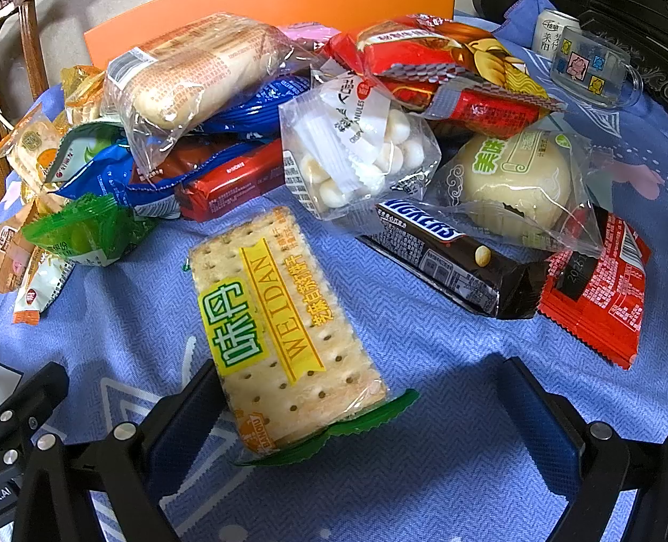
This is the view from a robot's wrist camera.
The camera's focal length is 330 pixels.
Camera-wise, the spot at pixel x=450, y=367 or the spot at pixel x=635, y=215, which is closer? The spot at pixel x=450, y=367, it seems.
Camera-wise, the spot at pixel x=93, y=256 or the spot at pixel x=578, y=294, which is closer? The spot at pixel x=578, y=294, it seems.
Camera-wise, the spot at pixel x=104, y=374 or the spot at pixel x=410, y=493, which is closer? The spot at pixel x=410, y=493, it seems.
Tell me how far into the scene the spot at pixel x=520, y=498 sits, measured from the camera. Depth: 0.075 metres.
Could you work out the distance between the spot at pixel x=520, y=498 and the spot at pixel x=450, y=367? About 0.056 metres.
